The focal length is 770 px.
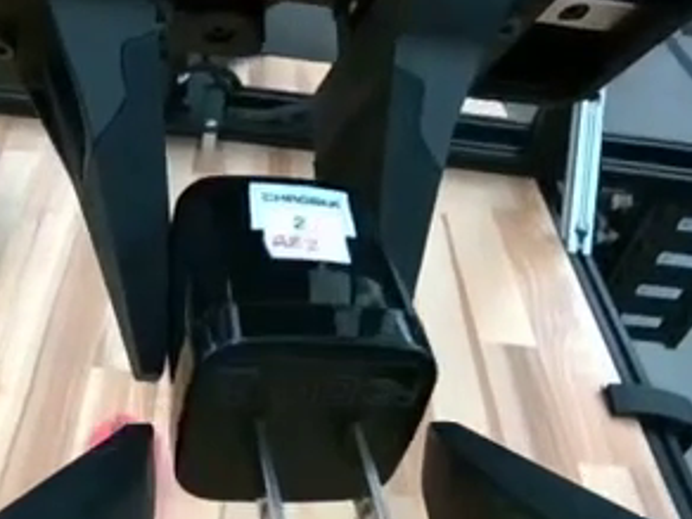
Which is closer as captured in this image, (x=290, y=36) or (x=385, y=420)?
(x=385, y=420)

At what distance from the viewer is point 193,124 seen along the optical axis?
70.5cm

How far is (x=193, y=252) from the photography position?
10.4cm

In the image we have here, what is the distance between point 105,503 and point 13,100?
2.265 ft

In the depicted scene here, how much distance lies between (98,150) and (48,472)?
1.131ft

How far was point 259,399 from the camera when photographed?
0.308 ft

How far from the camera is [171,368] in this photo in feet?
0.347

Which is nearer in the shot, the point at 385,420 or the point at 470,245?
the point at 385,420

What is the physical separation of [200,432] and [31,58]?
8.4 cm

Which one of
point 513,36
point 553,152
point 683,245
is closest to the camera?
point 513,36

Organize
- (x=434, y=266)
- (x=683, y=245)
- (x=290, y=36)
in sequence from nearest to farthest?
(x=434, y=266) < (x=683, y=245) < (x=290, y=36)

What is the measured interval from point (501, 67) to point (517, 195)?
560mm

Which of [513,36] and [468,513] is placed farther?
[513,36]

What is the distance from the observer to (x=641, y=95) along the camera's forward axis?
9.944ft

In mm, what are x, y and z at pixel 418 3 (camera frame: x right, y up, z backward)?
(11, 42, -134)

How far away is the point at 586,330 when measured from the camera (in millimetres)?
604

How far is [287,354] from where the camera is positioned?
3.58 inches

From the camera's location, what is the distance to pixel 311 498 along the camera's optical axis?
0.107 metres

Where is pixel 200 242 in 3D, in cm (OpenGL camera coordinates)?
(-2.0, 0.2, -10.4)

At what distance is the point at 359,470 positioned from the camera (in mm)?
102

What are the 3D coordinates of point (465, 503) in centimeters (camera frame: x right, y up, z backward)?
(1.4, -2.9, -9.2)

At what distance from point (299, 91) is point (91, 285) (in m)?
0.363

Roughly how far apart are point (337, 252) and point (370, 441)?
0.026 m
